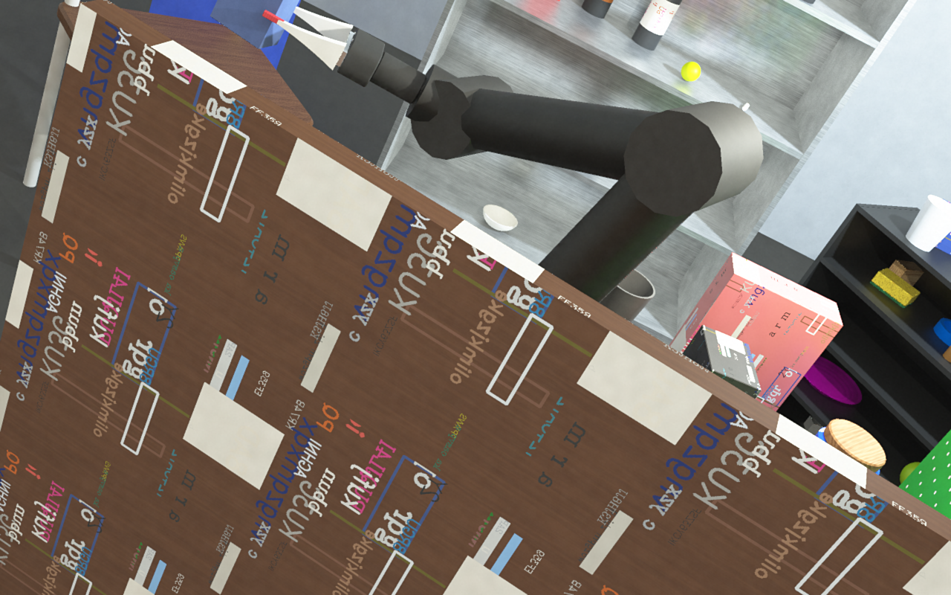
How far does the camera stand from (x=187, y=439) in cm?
66.8

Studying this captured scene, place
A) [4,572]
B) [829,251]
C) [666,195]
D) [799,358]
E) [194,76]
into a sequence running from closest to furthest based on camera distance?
[194,76] < [4,572] < [666,195] < [799,358] < [829,251]

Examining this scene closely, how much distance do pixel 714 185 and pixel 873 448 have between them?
522 millimetres

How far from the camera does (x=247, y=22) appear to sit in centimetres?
129.6

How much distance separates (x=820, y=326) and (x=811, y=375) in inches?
51.44

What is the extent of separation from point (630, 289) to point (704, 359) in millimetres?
295

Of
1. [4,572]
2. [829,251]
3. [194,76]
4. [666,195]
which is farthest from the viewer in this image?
[829,251]

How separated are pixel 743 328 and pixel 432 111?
0.50 metres

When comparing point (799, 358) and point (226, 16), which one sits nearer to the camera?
point (226, 16)

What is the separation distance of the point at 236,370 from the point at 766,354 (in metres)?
0.94

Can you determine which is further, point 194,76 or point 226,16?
point 226,16

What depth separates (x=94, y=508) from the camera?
726 mm

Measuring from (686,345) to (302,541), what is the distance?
2.783 feet

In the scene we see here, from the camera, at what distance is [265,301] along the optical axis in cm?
60.3

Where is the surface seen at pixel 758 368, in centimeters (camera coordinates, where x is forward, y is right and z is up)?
(141.2, 38.4, -9.6)

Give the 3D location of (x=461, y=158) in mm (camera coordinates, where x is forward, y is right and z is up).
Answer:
(2706, -36, 362)

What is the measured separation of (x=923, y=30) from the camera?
3.66m

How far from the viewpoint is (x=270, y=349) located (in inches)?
24.22

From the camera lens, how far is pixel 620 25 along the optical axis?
2429 millimetres

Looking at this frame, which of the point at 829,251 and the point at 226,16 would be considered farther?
the point at 829,251

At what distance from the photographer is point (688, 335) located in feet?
4.65

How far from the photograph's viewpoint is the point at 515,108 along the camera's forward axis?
4.059ft

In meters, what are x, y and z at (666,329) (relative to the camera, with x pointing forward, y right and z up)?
(2.530, 0.464, -0.078)
